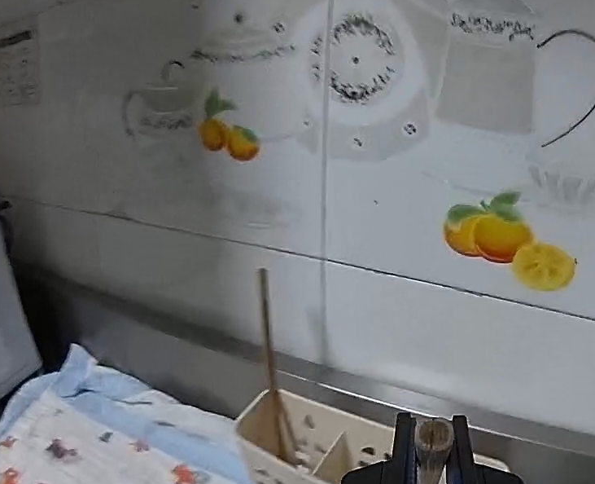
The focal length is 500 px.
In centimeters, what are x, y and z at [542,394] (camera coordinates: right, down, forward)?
(19.7, 12.4, 35.8)

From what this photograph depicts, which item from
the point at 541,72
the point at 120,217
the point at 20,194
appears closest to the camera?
the point at 541,72

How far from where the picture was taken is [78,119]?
20.72 inches

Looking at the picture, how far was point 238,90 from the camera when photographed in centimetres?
40.5

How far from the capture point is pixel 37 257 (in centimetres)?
69.1

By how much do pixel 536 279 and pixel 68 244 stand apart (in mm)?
565

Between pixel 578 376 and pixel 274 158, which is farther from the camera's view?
pixel 274 158

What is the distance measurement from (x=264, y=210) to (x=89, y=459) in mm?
345

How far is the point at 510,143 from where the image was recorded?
0.308 metres

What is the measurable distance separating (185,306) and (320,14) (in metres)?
0.333

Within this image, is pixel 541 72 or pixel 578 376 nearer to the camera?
pixel 541 72

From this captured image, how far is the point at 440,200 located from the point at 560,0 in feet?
0.543

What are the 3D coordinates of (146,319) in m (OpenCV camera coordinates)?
(-0.177, 0.082, 0.556)

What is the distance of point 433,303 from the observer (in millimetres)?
382

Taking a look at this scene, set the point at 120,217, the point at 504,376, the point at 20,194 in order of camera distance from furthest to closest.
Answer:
the point at 20,194, the point at 120,217, the point at 504,376

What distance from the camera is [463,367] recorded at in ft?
1.276

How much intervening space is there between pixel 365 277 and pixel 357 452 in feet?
0.463

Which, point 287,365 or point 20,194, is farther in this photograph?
point 20,194

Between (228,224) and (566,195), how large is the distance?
29.2 centimetres

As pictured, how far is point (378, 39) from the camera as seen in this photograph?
0.330 m

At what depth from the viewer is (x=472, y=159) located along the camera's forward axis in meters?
0.326

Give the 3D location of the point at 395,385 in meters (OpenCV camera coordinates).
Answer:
(0.087, 0.129, 0.431)

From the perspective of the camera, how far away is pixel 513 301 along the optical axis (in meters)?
0.347
